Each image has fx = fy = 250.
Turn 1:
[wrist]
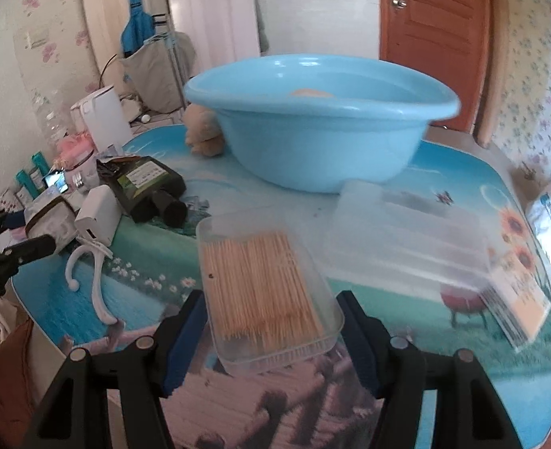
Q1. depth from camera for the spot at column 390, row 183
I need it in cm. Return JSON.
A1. {"estimate_cm": 19.4}

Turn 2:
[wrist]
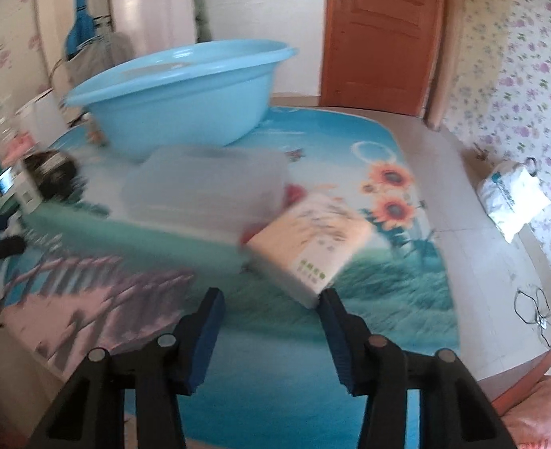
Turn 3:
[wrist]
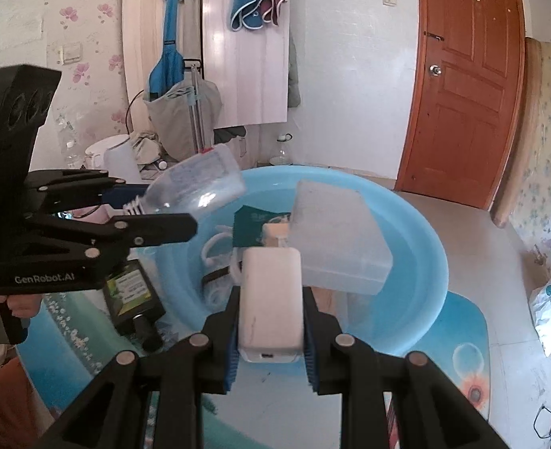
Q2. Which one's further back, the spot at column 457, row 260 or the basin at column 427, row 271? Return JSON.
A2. {"estimate": "spot at column 457, row 260"}

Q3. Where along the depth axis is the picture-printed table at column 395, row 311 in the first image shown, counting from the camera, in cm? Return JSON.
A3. {"estimate_cm": 11.7}

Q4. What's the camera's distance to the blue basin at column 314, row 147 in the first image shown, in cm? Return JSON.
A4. {"estimate_cm": 13.9}

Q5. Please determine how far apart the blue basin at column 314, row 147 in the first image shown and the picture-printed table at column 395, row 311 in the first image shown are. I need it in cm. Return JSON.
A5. {"estimate_cm": 10.4}

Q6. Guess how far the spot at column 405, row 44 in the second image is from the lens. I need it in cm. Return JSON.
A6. {"estimate_cm": 108.2}

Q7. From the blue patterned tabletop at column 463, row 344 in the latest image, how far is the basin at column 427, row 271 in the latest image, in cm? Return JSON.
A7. {"estimate_cm": 11.5}

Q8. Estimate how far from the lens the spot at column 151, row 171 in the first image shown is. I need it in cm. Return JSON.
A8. {"estimate_cm": 20.1}

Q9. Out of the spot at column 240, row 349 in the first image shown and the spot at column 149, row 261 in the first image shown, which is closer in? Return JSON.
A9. {"estimate": "spot at column 240, row 349 in the first image shown"}

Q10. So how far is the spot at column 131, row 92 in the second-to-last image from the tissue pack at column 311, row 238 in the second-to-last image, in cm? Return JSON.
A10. {"estimate_cm": 13.9}

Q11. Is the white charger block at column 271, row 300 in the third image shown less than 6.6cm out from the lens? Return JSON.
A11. {"estimate": false}

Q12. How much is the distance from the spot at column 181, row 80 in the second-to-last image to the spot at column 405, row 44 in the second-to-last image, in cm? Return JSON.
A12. {"estimate_cm": 166.8}

